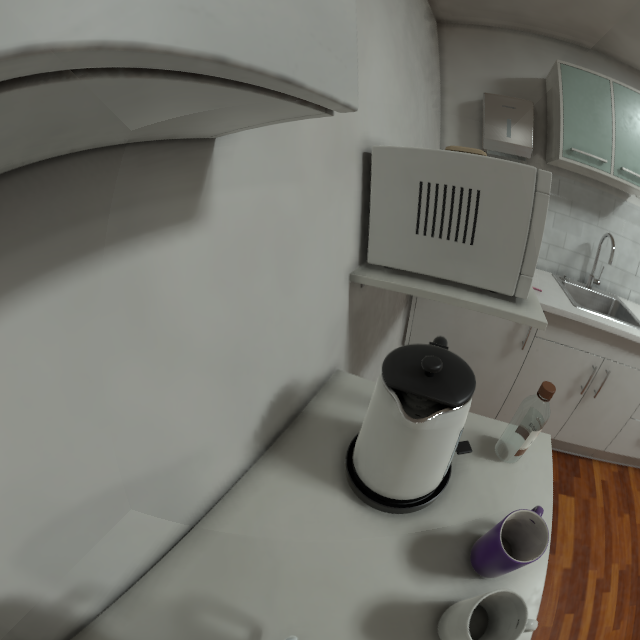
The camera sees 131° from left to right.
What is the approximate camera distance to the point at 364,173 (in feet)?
1.74

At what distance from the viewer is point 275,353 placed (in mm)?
417

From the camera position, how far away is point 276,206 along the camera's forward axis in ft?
1.09

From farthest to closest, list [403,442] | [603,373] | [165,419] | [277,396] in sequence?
[603,373] > [277,396] > [403,442] > [165,419]

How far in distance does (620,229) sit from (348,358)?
181.7 centimetres

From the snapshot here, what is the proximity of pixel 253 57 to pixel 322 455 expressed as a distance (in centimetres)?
50.3

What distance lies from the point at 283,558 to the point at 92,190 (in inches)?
18.12

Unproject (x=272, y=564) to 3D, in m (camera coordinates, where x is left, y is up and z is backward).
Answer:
(0.065, -0.333, -0.275)

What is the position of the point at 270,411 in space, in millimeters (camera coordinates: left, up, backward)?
(82, -152, -444)

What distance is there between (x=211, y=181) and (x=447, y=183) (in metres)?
0.42

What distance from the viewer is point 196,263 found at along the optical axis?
0.25 m

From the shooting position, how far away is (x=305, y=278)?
43.8 centimetres

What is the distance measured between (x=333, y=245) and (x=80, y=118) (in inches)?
17.55

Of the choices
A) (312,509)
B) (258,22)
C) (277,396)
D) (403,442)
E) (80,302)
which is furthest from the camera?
(277,396)

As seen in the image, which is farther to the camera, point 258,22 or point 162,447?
point 162,447

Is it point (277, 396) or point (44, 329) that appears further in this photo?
point (277, 396)

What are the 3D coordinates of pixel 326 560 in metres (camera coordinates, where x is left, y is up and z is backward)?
(-0.009, -0.328, -0.283)

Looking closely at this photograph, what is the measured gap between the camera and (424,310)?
126.4 cm

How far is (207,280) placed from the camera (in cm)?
27.0

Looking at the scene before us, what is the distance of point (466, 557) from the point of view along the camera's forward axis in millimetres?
259

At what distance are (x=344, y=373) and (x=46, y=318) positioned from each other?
579 mm

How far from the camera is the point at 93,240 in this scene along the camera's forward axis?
0.15 metres
